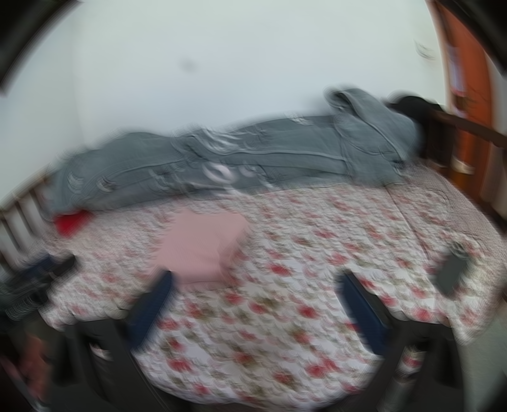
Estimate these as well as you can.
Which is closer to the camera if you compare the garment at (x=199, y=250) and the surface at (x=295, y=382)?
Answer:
The surface at (x=295, y=382)
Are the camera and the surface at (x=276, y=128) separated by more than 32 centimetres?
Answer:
Yes
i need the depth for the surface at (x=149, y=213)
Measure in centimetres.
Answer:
67.3 centimetres
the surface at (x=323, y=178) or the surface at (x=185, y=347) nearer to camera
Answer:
The surface at (x=185, y=347)
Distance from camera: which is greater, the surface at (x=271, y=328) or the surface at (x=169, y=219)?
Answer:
The surface at (x=169, y=219)
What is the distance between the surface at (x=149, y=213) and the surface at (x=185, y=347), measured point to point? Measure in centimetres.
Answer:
56.1 centimetres
